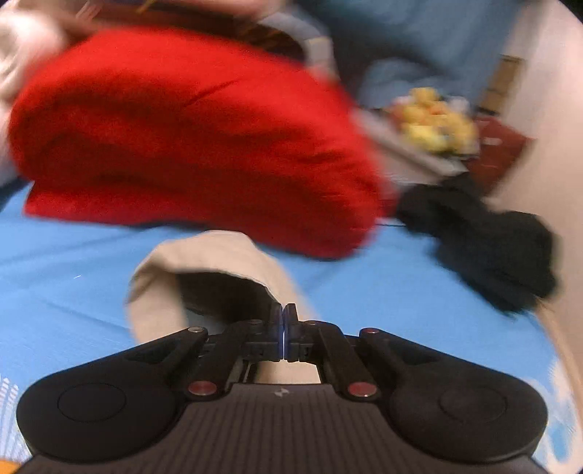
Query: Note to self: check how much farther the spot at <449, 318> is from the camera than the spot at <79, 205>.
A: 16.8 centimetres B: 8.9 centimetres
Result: A: 16.8 centimetres
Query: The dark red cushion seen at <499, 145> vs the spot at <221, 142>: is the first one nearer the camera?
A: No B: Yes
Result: A: No
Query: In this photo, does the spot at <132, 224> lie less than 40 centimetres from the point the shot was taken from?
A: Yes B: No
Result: A: Yes
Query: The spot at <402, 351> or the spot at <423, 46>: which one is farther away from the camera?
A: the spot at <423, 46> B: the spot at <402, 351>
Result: A: the spot at <423, 46>
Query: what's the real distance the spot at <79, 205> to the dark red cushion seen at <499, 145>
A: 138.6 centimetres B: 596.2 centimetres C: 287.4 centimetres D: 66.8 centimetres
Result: A: 138.6 centimetres
